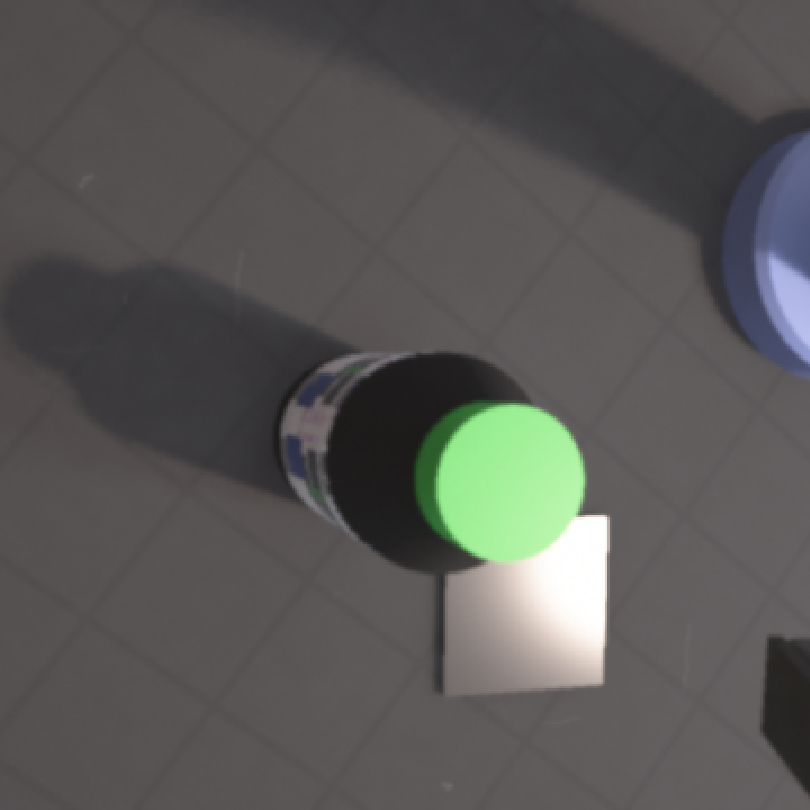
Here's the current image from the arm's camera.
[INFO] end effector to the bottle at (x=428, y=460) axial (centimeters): 5.4
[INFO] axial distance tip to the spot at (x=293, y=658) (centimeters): 15.1
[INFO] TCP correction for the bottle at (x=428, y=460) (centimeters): right by 1.0, up by 1.9
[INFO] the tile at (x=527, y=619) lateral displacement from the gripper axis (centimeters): right by 5.0
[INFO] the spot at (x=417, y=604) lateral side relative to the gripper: right
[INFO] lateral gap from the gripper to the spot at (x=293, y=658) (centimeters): left by 2.5
